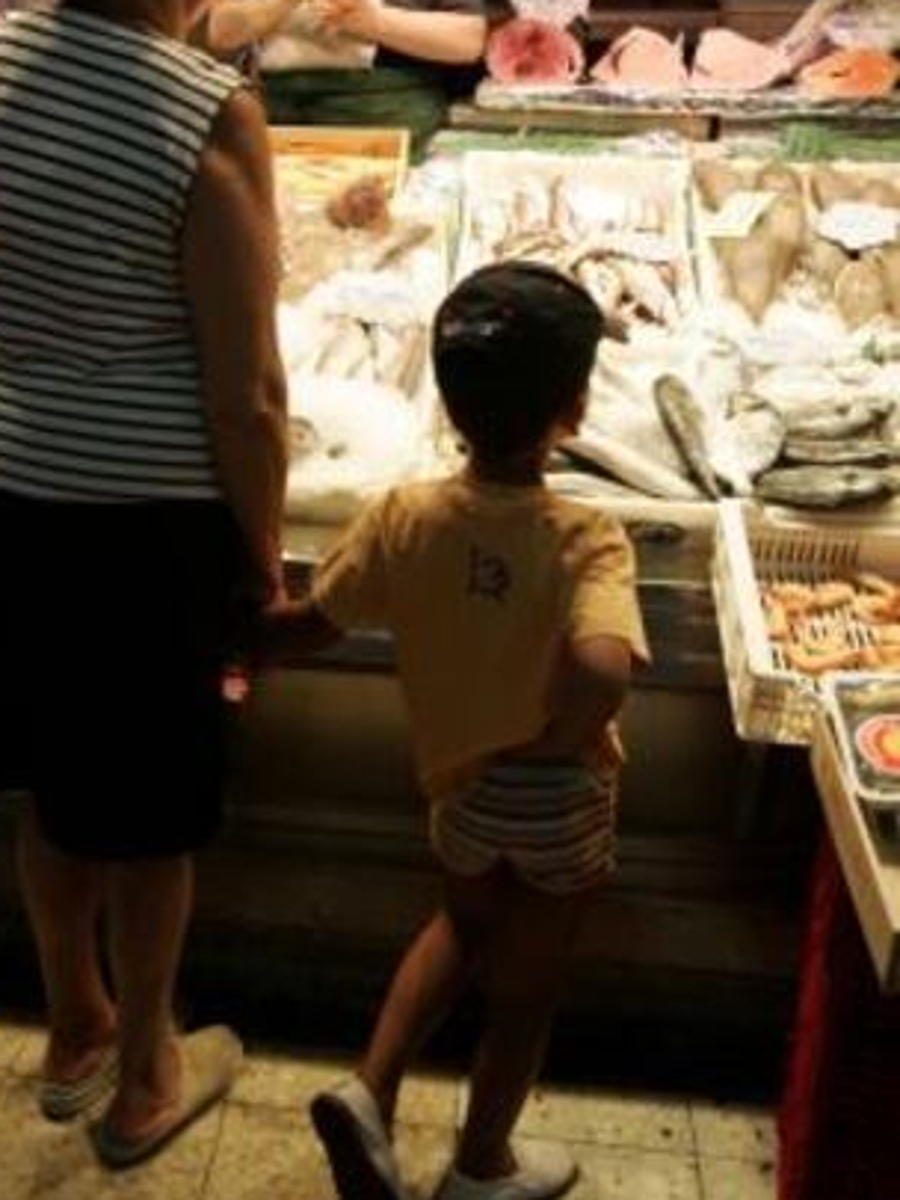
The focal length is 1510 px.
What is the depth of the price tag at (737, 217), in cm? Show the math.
Endpoints: (712, 238), (767, 190)
Physical size: about 14.9 cm
Size in the image = sqrt((767 - 712)^2 + (238 - 190)^2) = 73 px
Distance from the camera = focal length * physical size / size in the image = 1510 * 14.9 / 73 = 308.2 cm
